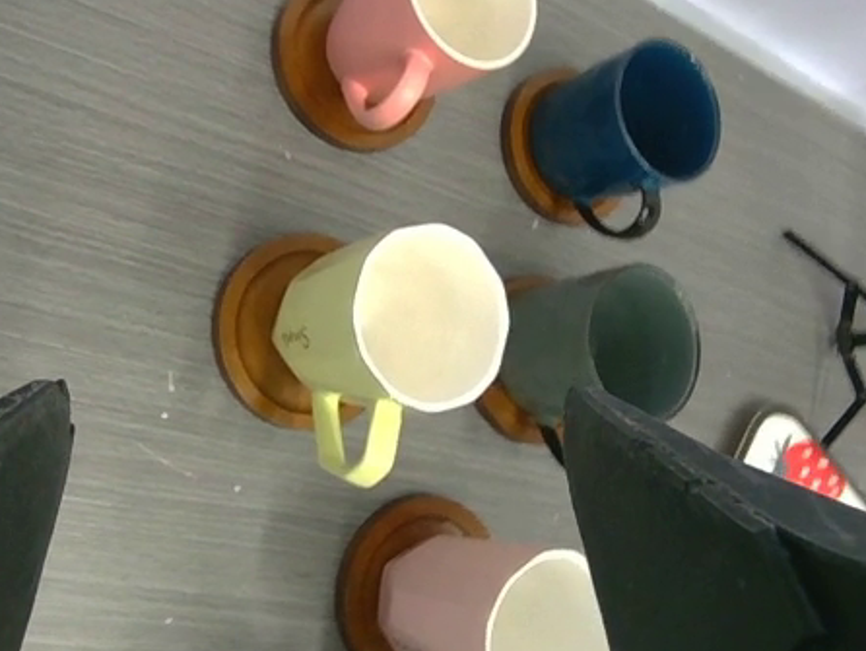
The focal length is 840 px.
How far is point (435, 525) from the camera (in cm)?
49.0
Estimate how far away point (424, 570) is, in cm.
42.8
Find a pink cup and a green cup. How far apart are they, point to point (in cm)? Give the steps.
Pink cup: at (490, 618), depth ≈ 36.8 cm
Green cup: at (633, 350), depth ≈ 51.9 cm
Offset in the image plane ≈ 16.0 cm
Depth offset = 51.9 - 36.8 = 15.1 cm
Total distance = √(offset in the image plane² + depth offset²) = √(16.0² + 15.1²) = 22.0 cm
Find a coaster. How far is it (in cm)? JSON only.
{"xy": [307, 84], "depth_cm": 48.2}
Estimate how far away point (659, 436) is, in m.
0.11
